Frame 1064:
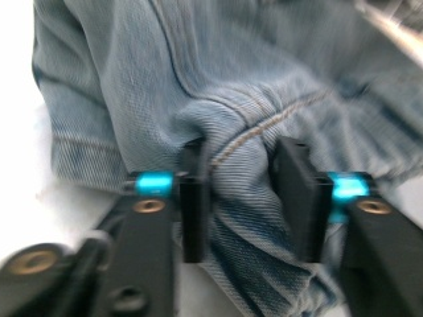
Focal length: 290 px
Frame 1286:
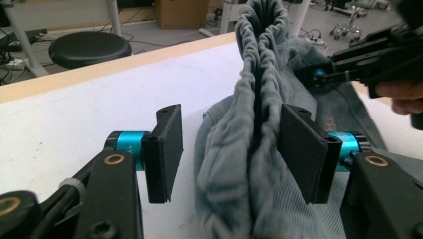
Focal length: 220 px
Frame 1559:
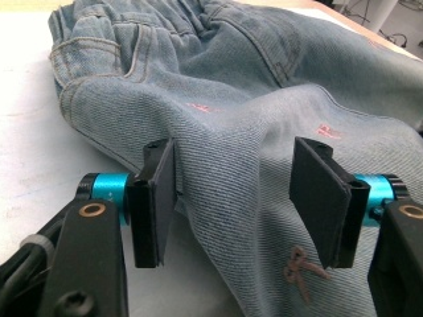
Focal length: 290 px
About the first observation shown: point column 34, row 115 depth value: 15.9 centimetres.
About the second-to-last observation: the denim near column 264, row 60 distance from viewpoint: 14.9 centimetres.
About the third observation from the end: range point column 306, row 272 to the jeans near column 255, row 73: 9.3 centimetres.
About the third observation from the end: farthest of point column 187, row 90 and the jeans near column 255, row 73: The jeans near column 255, row 73.
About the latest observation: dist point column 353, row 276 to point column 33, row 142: 17.1 centimetres.
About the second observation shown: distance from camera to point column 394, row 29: 21.3 centimetres.
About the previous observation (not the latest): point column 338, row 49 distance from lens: 251.1 centimetres.
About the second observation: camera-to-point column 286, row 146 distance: 10.2 centimetres.
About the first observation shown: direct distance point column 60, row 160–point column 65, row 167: 0.3 centimetres.
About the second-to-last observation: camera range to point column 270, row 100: 12.5 centimetres.
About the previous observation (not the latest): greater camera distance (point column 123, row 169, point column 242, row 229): Point column 242, row 229.
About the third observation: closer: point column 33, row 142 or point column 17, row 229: Point column 17, row 229.
